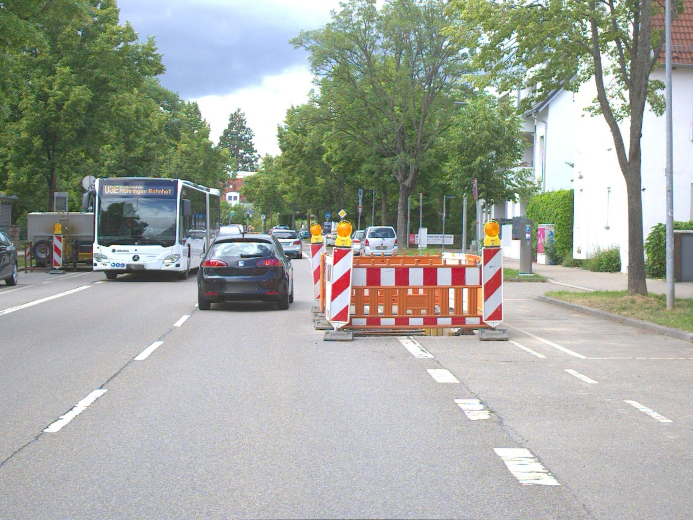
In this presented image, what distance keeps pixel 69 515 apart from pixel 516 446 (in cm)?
370

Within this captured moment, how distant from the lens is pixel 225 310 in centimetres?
2812

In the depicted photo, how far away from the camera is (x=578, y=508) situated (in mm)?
8266

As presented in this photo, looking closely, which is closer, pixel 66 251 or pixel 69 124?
pixel 66 251

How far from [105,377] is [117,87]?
47455 millimetres

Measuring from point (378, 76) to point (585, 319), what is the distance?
178 feet

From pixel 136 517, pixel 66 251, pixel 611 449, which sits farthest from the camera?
pixel 66 251

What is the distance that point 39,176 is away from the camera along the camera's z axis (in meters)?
58.7

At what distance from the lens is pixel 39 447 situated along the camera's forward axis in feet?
34.5

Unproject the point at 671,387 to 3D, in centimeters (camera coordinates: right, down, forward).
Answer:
(322, 125, 1470)

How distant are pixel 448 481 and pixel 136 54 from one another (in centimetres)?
5258

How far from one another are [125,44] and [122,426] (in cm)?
4945

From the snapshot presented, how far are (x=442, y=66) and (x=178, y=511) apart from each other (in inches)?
2868

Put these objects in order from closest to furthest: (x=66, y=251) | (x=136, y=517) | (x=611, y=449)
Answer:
(x=136, y=517) < (x=611, y=449) < (x=66, y=251)

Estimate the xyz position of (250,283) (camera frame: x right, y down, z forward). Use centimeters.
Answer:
(-177, 43, 2727)

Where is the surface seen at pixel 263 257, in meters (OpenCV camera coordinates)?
(-1.51, -0.04, 27.28)

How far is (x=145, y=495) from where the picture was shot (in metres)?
8.72

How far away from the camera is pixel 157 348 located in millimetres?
19500

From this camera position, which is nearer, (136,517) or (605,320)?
(136,517)

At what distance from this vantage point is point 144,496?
8.64m

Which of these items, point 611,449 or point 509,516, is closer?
point 509,516

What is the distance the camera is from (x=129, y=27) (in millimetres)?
59822

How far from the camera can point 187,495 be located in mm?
8635
